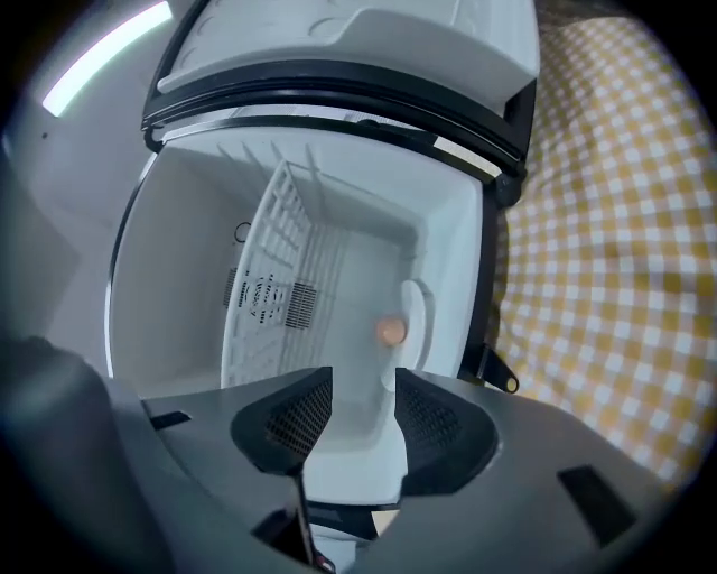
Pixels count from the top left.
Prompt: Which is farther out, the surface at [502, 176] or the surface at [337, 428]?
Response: The surface at [337, 428]

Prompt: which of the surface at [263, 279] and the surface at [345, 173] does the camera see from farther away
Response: The surface at [263, 279]

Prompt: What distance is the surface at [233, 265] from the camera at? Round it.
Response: 31 centimetres

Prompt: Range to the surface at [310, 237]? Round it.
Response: 33 centimetres

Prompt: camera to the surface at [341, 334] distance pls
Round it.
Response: 32 centimetres

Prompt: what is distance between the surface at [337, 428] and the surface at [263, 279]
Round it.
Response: 30 centimetres

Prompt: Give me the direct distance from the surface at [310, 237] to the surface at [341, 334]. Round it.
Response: 20 centimetres

